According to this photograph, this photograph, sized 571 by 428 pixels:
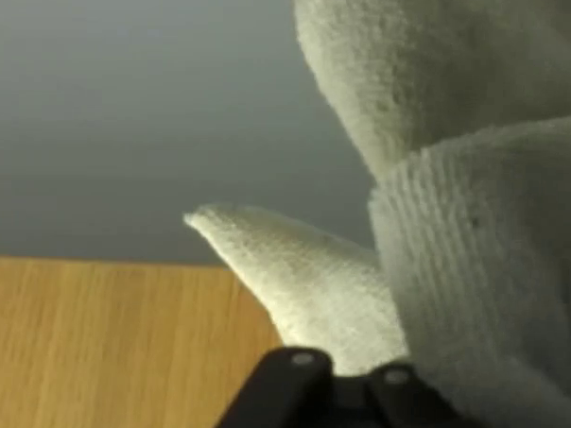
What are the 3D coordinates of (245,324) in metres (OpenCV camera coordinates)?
(-0.012, 0.033, 0.212)

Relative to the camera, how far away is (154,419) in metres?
0.210

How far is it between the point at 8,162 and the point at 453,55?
1.825 feet

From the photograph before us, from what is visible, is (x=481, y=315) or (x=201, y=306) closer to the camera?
(x=481, y=315)

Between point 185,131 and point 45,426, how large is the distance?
1.415ft

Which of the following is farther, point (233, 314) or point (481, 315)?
point (233, 314)

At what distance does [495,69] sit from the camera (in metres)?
0.146

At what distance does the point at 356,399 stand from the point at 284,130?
510mm

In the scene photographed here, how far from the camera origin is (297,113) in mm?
617

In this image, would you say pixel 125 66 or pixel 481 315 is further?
pixel 125 66

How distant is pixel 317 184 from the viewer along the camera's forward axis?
0.601 meters

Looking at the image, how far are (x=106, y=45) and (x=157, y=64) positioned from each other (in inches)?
1.88

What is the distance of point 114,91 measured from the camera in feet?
2.095

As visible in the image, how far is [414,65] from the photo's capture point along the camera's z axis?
146 mm

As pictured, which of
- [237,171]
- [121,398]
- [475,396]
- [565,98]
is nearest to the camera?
[475,396]

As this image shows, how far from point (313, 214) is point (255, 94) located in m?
0.119

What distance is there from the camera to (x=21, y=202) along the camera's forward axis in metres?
0.627

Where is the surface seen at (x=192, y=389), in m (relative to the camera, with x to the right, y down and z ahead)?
(-0.027, 0.052, 0.210)

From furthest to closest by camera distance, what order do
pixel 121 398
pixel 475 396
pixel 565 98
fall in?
pixel 121 398, pixel 565 98, pixel 475 396

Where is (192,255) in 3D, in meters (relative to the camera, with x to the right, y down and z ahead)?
(-0.077, 0.036, 0.606)

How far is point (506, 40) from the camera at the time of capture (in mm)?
146

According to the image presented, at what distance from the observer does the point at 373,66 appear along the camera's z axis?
149mm

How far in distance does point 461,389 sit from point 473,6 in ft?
0.270
